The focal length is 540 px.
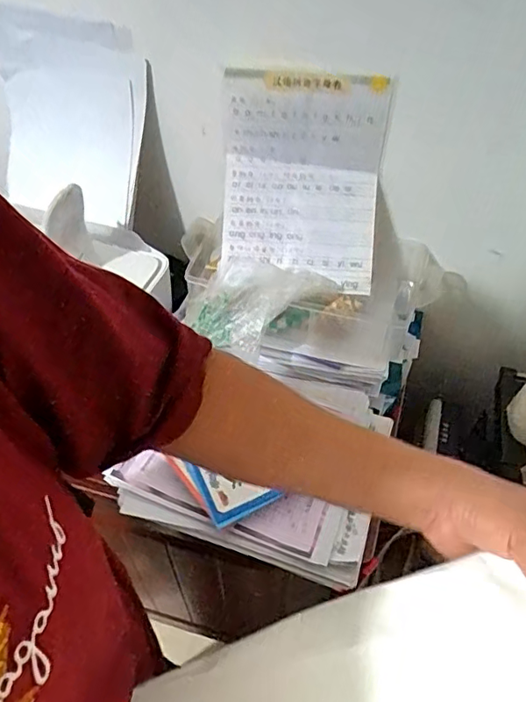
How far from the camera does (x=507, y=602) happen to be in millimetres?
327

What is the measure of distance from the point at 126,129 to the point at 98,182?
101mm

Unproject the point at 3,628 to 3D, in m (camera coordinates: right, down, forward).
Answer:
(-0.091, 0.097, 0.189)

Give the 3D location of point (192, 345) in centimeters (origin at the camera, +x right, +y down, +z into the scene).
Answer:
(-4.3, -0.3, 32.9)

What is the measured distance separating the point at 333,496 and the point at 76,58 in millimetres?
719

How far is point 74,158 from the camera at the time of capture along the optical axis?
843mm

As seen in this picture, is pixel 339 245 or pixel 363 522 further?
pixel 339 245

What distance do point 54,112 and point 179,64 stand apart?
225 millimetres

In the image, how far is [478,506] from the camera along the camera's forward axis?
344mm

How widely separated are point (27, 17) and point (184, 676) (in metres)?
0.844

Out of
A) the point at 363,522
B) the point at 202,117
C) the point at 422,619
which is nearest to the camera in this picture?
the point at 422,619

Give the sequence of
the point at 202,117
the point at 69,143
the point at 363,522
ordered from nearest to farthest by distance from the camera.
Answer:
the point at 363,522 → the point at 202,117 → the point at 69,143

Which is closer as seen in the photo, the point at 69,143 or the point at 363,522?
the point at 363,522

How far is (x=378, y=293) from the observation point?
777mm

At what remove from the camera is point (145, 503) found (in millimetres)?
676

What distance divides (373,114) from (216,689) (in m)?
0.666

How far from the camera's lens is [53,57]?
77.6 centimetres

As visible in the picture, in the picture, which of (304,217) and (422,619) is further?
(304,217)

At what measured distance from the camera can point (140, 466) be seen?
0.707m

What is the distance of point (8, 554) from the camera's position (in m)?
0.198

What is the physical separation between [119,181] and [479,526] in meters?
0.724

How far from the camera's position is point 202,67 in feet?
2.259

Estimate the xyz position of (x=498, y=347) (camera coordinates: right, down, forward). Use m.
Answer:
(0.445, -0.006, 1.018)
